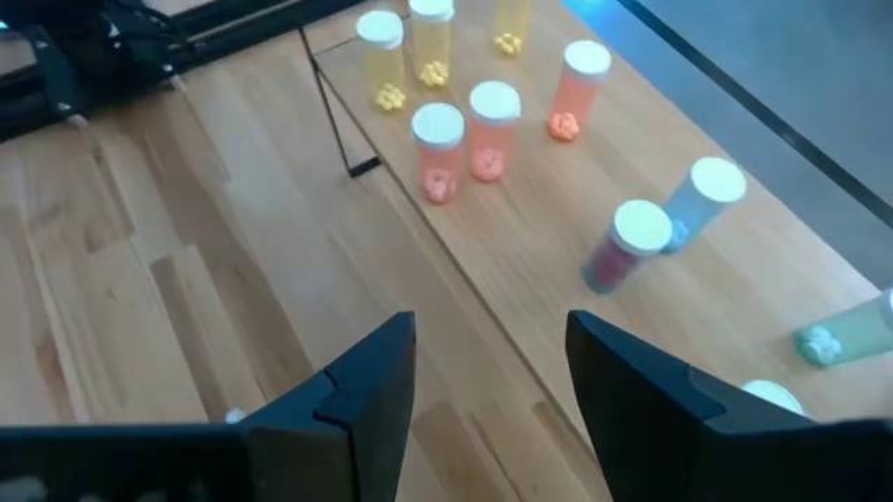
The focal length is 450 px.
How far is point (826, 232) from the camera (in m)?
1.43
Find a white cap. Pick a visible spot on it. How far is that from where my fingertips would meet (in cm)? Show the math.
Where the fingertips would meet: at (499, 327), depth ≈ 10.9 cm
White cap: at (438, 123), depth ≈ 22.9 cm
Forward = object depth - fingertip depth = 22.9 - 10.9 = 12.0 cm
Right of the fingertips ≈ -1.9 cm
Down from the fingertips ≈ -8.3 cm
Straight-line distance = sqrt(forward^2 + right^2 + down^2) = sqrt(12.0^2 + (-1.9)^2 + (-8.3)^2) = 14.7 cm
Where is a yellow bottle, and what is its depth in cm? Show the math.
Pixel: (380, 25)
Edge pixels: (366, 62), (402, 60)
Apparent size = sqrt((402 - 366)^2 + (62 - 60)^2) = 36 px
Physical size ≈ 2.2 cm
Depth = focal length * physical size / apparent size = 450 * 2.2 / 36 = 27.5 cm
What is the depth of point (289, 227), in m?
0.43
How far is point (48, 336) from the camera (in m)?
0.38
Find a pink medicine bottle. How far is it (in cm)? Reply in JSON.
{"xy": [494, 98], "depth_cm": 23.9}
